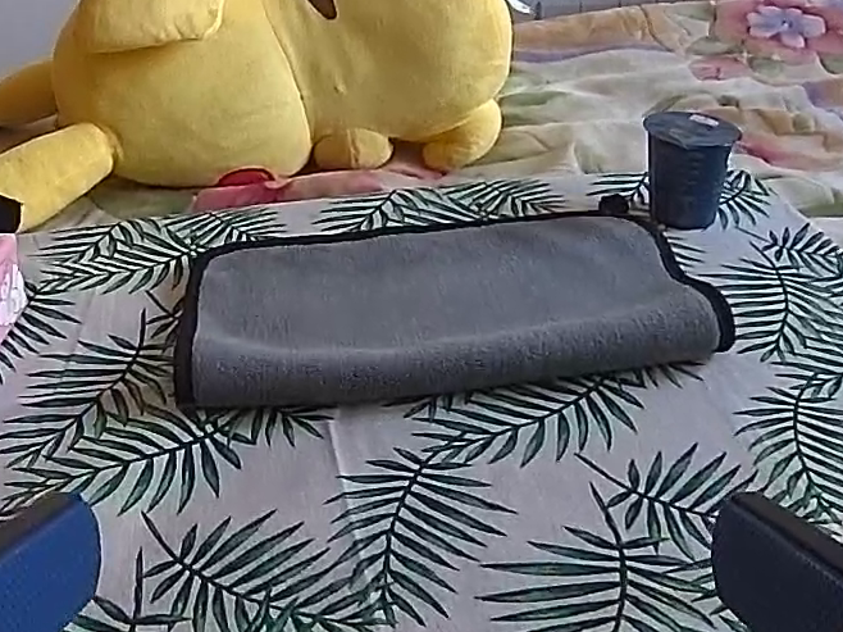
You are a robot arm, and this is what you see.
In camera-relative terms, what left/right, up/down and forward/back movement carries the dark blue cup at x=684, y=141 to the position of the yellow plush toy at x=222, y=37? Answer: 32.4 cm left, 9.4 cm up and 9.7 cm forward
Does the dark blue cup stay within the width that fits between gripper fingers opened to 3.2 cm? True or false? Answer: false
